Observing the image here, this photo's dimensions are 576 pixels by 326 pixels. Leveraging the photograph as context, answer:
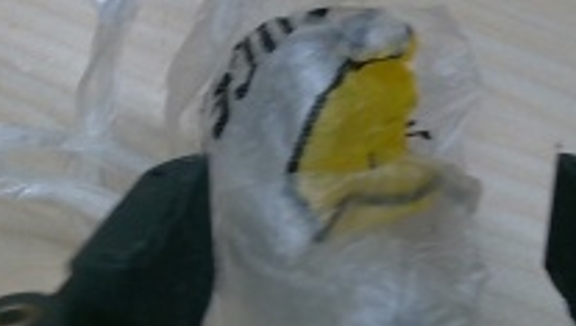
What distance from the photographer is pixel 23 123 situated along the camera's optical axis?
6.82 inches

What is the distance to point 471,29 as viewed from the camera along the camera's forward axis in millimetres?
190

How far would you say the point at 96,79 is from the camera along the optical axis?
0.180 m

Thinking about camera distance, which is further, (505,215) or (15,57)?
(15,57)

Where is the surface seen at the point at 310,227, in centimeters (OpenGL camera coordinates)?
(0.4, -1.1, -10.7)

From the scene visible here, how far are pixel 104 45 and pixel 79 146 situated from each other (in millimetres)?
34

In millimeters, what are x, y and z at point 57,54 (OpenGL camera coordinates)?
(-68, 32, -184)

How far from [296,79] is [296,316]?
4.2 centimetres

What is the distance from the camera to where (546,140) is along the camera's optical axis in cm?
17.2

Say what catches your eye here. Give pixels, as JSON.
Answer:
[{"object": "crumpled clear plastic wrapper", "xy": [354, 143]}]

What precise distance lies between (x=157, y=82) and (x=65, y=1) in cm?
4.3

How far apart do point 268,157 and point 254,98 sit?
0.47 inches

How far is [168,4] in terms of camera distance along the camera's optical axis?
0.634 ft

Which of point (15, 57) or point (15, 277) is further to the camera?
point (15, 57)

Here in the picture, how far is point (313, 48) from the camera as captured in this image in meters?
0.110

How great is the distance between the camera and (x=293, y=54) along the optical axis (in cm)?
11.2

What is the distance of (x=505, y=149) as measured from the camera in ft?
0.559

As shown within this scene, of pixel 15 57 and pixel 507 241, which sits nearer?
pixel 507 241
